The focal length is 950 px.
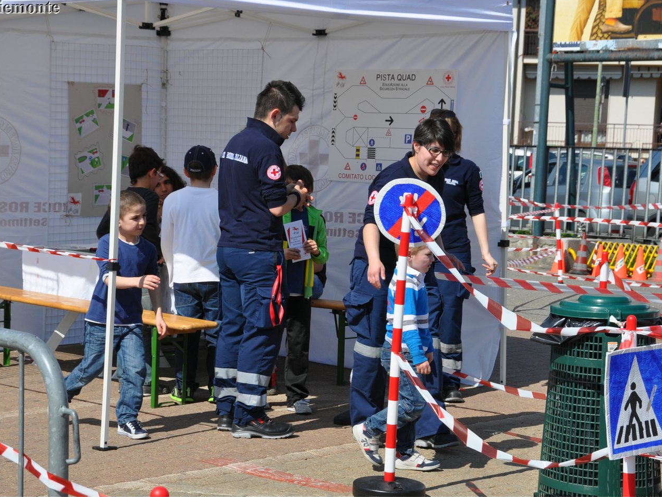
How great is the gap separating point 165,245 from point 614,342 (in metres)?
3.60

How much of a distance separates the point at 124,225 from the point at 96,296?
48cm

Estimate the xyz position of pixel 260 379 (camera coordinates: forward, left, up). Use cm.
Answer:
(589, 44, -82)

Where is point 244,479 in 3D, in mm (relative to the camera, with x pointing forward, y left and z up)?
(5069, 463, -1235)

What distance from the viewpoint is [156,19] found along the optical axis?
9155mm

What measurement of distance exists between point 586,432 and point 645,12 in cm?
1435

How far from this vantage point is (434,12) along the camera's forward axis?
21.4 ft

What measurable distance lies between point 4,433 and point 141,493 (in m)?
1.52

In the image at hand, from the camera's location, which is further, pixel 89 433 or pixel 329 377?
pixel 329 377

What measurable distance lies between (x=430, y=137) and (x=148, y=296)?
10.4ft

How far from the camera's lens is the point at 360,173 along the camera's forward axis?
8.28 m

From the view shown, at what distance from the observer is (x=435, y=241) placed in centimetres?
529

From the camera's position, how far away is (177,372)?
278 inches

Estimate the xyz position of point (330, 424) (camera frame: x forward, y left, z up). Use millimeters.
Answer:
(6433, 6, -1189)

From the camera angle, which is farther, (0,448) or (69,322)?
(69,322)

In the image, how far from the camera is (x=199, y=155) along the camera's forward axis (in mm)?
6762

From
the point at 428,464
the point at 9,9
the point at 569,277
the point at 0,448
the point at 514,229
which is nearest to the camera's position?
the point at 0,448

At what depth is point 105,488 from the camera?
191 inches

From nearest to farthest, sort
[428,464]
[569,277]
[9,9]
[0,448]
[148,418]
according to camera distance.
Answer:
[0,448] → [428,464] → [148,418] → [9,9] → [569,277]

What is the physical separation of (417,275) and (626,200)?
13.5 meters

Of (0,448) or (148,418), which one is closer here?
(0,448)

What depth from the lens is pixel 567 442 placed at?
437cm

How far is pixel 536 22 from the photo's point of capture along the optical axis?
138ft
